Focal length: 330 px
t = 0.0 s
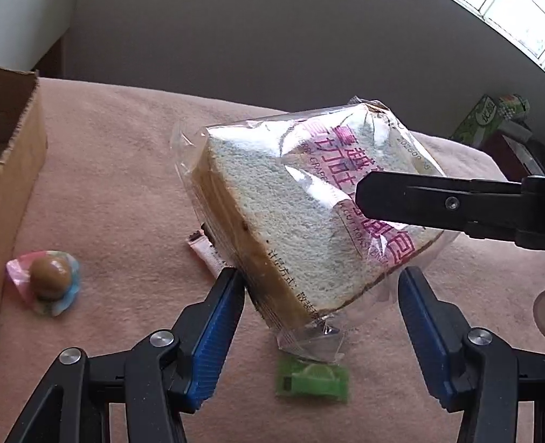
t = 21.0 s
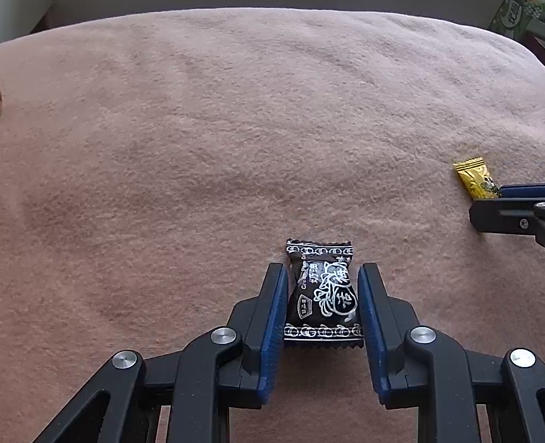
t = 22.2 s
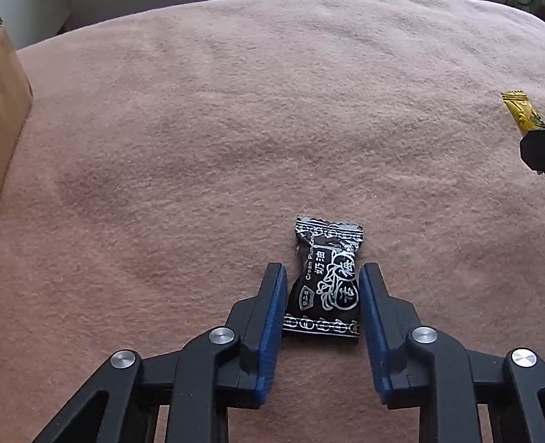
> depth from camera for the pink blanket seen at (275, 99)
17.2 cm
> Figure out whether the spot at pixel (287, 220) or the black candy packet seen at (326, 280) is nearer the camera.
the black candy packet seen at (326, 280)
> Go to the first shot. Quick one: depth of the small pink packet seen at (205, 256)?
20.5 cm
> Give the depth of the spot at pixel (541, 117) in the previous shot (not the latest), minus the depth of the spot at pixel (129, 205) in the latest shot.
8.3 cm
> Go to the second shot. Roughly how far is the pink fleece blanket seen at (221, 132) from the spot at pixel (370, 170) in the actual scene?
7.9 cm
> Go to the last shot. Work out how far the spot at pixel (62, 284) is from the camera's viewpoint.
12.4 cm
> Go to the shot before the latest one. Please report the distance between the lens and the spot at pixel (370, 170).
16.5 cm
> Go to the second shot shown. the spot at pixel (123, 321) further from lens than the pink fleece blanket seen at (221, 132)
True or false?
false
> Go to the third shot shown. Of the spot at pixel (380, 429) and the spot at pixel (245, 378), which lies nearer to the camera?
the spot at pixel (245, 378)
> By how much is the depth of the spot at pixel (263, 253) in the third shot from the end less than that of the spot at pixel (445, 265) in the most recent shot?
2.5 cm
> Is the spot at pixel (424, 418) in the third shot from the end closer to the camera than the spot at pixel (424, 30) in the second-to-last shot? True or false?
true
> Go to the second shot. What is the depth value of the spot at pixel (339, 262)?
12.2 cm
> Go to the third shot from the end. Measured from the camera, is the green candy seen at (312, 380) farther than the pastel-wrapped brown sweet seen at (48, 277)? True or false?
true
